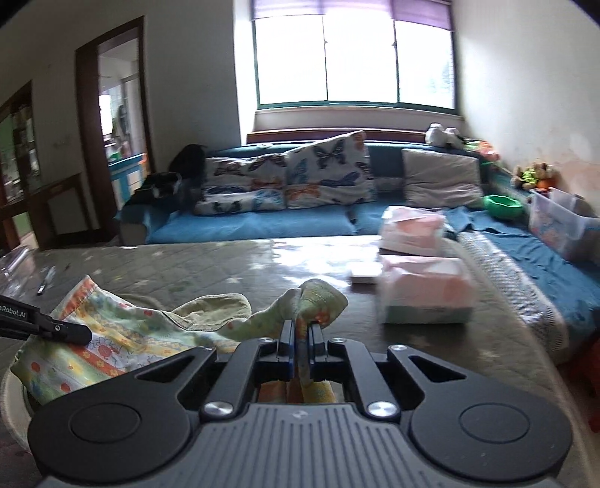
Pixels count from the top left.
Checking the spot at pixel 222,230 against the spot at pixel 309,48, the one with less depth is the spot at pixel 222,230.
From where the picture was taken, the spot at pixel 228,156 is about 1.9 metres away.
The distance of the spot at pixel 180,320 from the spot at pixel 309,48 is about 2.8 metres.
The camera sees the spot at pixel 93,255 at a depth of 0.5 metres.
The spot at pixel 457,161 lies at a distance from the spot at pixel 102,134 of about 3.1 metres.
The Euclidean distance from the spot at pixel 228,156 to the spot at pixel 93,255 measures 1.5 metres.
The range from the camera to the spot at pixel 102,134 is 2.0 metres.
